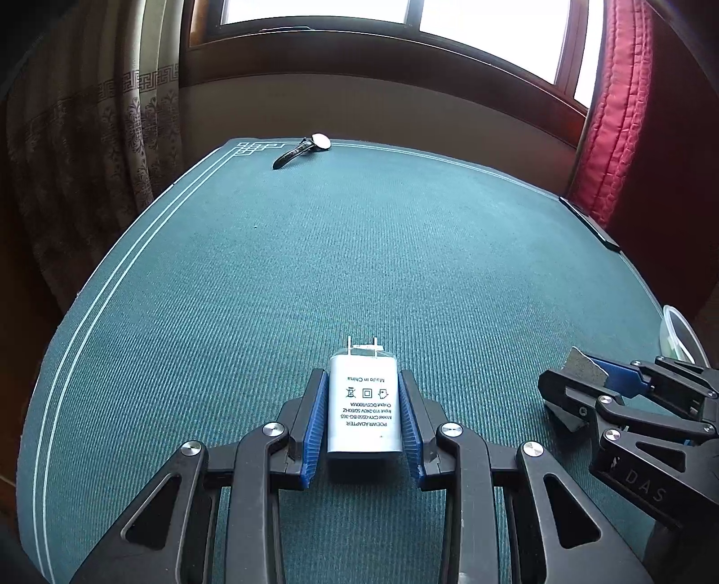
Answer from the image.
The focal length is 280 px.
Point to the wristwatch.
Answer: (306, 148)
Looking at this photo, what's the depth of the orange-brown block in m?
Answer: no orange-brown block visible
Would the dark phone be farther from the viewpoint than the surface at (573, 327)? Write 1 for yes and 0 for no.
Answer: 1
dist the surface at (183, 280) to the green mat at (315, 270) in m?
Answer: about 0.093 m
